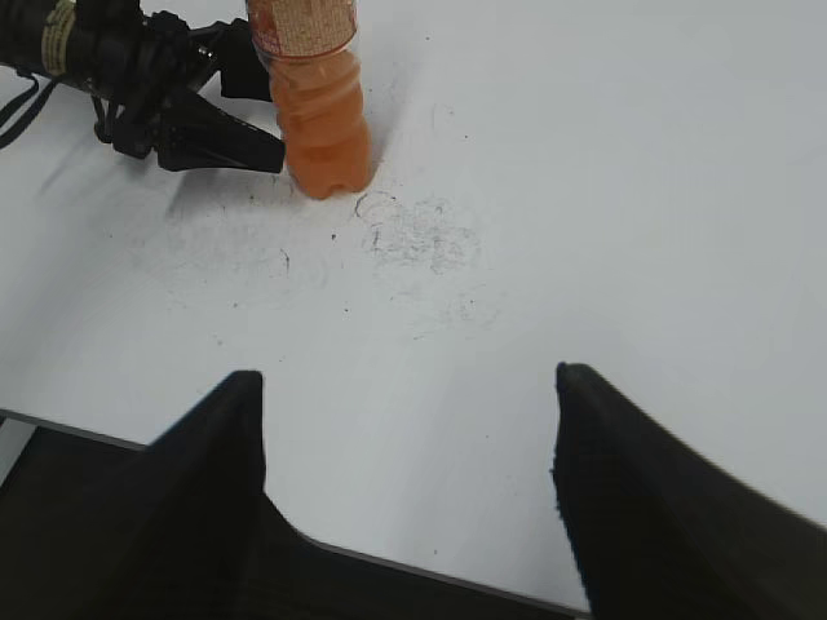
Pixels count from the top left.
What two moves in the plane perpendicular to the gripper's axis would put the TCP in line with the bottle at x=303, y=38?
left by 1.9 inches, then up by 2.1 inches
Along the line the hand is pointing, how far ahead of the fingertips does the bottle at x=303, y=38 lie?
9.7 inches
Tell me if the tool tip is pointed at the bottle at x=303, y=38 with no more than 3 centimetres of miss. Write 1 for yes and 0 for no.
0
